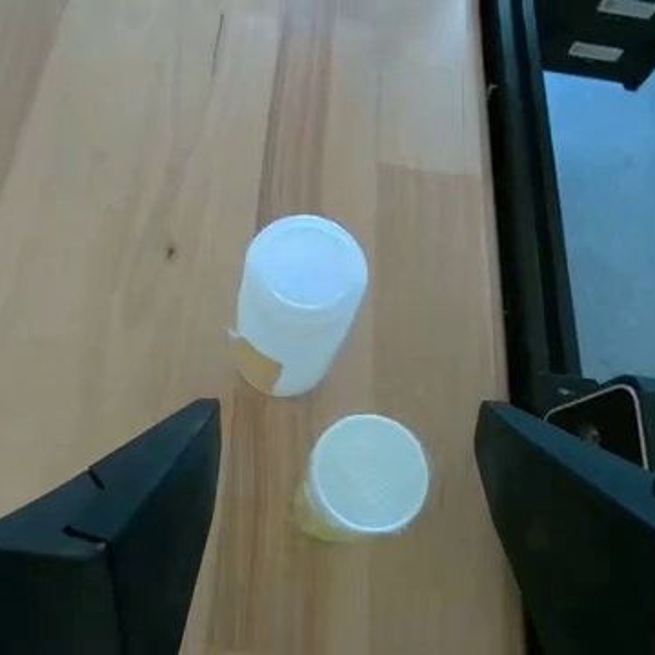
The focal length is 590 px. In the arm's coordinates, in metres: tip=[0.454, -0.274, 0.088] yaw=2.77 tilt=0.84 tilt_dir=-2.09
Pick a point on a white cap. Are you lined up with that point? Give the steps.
White cap: pixel (368, 481)
Where the gripper would land if it went straight down: (323, 468)
Error right in the image ≈ 0.010 m
Error up in the image ≈ -0.004 m
Image right, in the arm's axes = (cos(yaw), sin(yaw)) = (cos(2.77), sin(2.77)) = (-0.932, 0.363)
Image up, in the arm's axes = (-sin(yaw), cos(yaw)) = (-0.363, -0.932)
Move = error right * image right + error up * image up = 0.010 * (-0.932, 0.363) + (-0.004) * (-0.363, -0.932) = (-0.008, 0.007) m
Goal = tip + move = (0.454, -0.274) + (-0.008, 0.007) = (0.446, -0.267) m
Length of the move = sqrt((-0.008)^2 + 0.007^2) = 0.011 m
Lined up (within 0.02 m)? 0.011 < 0.02, so yes
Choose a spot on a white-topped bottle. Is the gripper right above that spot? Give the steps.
White-topped bottle: pixel (302, 281)
Where the gripper would land if it went straight down: (323, 468)
Error right in the image ≈ -0.004 m
Error up in the image ≈ 0.047 m
Image right, in the arm's axes = (cos(yaw), sin(yaw)) = (cos(2.77), sin(2.77)) = (-0.932, 0.363)
Image up, in the arm's axes = (-sin(yaw), cos(yaw)) = (-0.363, -0.932)
Move = error right * image right + error up * image up = -0.004 * (-0.932, 0.363) + 0.047 * (-0.363, -0.932) = (-0.013, -0.045) m
Goal = tip + move = (0.454, -0.274) + (-0.013, -0.045) = (0.441, -0.319) m
Length of the move = sqrt((-0.013)^2 + (-0.045)^2) = 0.047 m
Lined up (within 0.02 m)? 0.047 >= 0.02, so no
